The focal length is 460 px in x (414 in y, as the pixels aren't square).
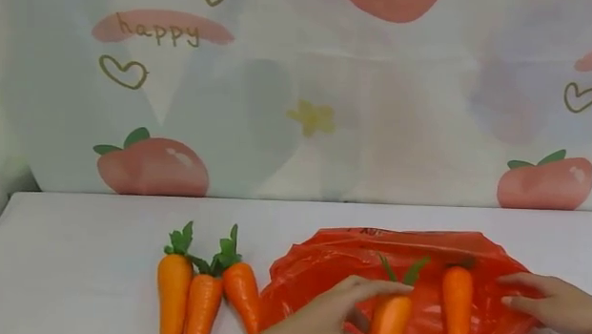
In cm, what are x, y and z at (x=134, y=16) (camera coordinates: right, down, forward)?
(-18.6, -19.7, 58.1)

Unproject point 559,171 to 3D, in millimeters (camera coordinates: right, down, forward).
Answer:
(411, 8, 664)

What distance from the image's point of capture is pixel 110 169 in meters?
0.745

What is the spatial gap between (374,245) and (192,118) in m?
0.321

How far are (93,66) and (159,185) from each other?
21.7 centimetres

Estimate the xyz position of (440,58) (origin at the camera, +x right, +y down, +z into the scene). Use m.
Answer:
(0.183, -0.154, 0.562)

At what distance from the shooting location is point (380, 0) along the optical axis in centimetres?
51.3

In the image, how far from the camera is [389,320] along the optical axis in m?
0.458

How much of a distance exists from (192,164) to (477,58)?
1.464 feet

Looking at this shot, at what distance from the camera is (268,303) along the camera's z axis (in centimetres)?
50.6

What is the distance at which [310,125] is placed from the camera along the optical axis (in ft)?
2.161

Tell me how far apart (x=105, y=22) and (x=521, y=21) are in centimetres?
50.4

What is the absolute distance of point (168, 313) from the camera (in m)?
0.579

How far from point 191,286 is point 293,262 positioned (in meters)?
0.149

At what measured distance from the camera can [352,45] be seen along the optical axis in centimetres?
55.9

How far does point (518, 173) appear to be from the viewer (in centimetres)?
67.7

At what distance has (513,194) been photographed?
70.6cm

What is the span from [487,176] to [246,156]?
1.221 ft
